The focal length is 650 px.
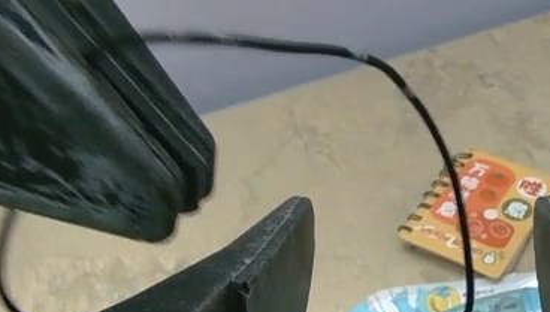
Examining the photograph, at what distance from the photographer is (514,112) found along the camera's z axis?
1.756 feet

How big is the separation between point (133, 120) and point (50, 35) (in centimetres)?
1.5

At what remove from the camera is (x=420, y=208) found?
46.5 centimetres

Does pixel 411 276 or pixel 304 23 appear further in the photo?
pixel 304 23

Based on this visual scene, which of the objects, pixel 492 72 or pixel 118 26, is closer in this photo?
pixel 118 26

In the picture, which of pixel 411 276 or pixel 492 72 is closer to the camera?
pixel 411 276

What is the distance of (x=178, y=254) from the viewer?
513 mm

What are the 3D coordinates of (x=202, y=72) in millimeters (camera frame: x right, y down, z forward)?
(-68, -83, 677)

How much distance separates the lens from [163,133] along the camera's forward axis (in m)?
0.097

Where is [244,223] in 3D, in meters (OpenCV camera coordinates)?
(-0.021, 0.052, 0.520)

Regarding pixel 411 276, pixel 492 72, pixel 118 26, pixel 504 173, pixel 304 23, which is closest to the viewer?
pixel 118 26

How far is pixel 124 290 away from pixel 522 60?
39.6 cm

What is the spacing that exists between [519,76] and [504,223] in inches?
7.58

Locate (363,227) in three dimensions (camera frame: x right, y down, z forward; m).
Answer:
(0.066, 0.053, 0.482)

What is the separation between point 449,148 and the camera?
1.717 feet

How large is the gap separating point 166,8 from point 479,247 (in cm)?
37.0

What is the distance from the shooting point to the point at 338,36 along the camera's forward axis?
0.680 metres

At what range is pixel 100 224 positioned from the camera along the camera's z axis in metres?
0.100

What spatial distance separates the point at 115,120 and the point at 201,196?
1.8 cm

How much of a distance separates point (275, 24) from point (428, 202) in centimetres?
27.6

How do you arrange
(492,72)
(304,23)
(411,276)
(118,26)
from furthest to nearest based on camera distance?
(304,23)
(492,72)
(411,276)
(118,26)

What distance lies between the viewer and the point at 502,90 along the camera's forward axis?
0.564 meters

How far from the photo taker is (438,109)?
1.848 feet
